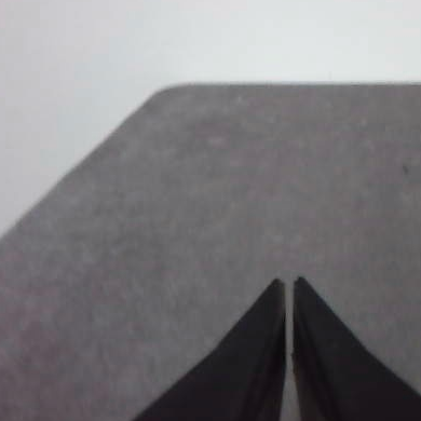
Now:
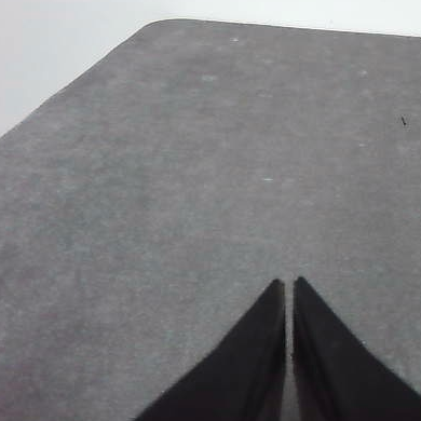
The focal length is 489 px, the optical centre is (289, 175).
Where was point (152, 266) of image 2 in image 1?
[170, 334]
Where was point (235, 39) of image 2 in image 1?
[239, 99]
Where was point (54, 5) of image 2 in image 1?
[68, 82]
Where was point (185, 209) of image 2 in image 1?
[198, 275]
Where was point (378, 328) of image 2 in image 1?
hidden
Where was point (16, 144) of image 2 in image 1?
[38, 221]
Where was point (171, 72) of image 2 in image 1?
[180, 138]
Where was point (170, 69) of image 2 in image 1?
[179, 135]
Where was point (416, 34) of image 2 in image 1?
[412, 80]
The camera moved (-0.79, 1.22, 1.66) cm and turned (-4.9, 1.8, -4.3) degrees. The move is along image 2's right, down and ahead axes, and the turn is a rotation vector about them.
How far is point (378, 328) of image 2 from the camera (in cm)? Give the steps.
Same point in image 1: hidden, so can't triangulate
Estimated depth ≈ 26.1 cm
